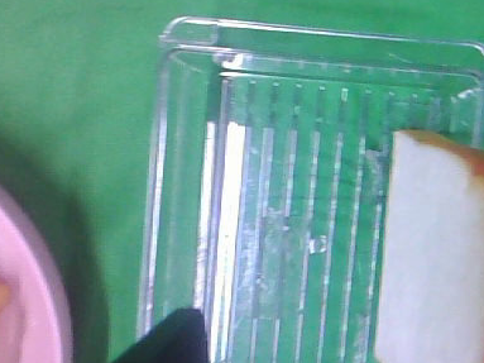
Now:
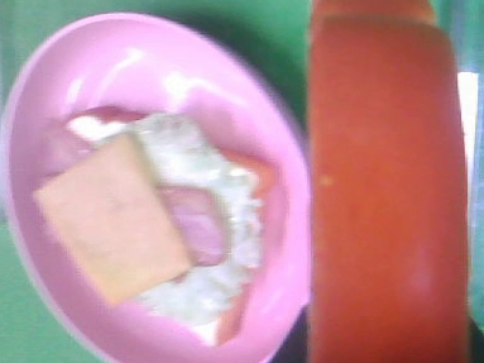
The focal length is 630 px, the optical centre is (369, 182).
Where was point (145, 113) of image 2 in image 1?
out of view
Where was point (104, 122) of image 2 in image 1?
out of view
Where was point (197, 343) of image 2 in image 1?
out of view
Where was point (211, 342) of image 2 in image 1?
out of view
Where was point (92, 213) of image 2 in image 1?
out of view
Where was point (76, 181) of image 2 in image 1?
out of view
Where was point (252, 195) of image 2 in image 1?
out of view
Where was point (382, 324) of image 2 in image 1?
out of view
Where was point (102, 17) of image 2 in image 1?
out of view
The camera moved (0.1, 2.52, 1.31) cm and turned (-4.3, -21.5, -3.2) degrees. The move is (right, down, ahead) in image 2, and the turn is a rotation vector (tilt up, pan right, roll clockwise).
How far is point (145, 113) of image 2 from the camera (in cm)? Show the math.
Same point in image 1: out of view, so can't triangulate
Estimated depth ≈ 36.2 cm
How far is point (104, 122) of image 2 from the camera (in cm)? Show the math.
Same point in image 1: out of view, so can't triangulate
Estimated depth ≈ 35.2 cm
